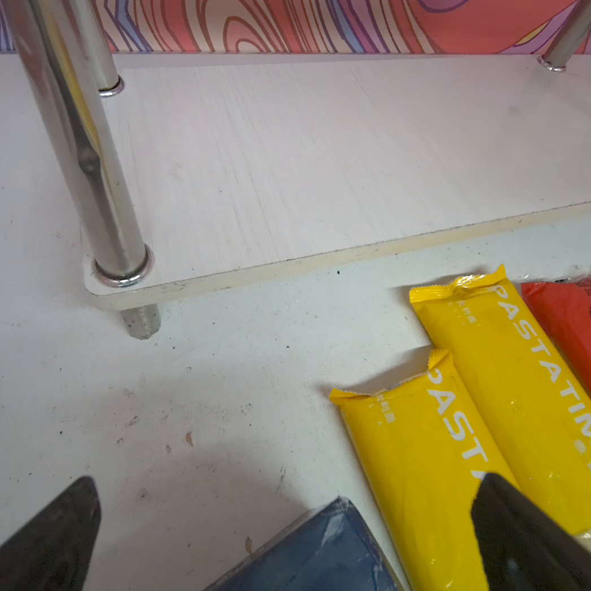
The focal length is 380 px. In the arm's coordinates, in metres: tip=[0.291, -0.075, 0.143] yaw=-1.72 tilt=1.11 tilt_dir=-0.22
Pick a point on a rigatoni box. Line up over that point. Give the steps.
Rigatoni box: at (313, 573)
Where the gripper would land: (244, 547)
Error right in the image ≈ 0.021 m
Error up in the image ≈ -0.012 m
Image right, in the arm's axes = (cos(yaw), sin(yaw)) = (cos(-1.72), sin(-1.72)) = (-0.149, -0.989)
Image up, in the arm's axes = (-sin(yaw), cos(yaw)) = (0.989, -0.149)
Move = error right * image right + error up * image up = 0.021 * (-0.149, -0.989) + (-0.012) * (0.989, -0.149) = (-0.015, -0.019) m
Target = tip + move = (0.291, -0.075) + (-0.015, -0.019) = (0.276, -0.094) m
Length of the move = sqrt((-0.015)^2 + (-0.019)^2) = 0.024 m
Lined up to begin with (within 0.02 m)? 0.024 >= 0.02, so no
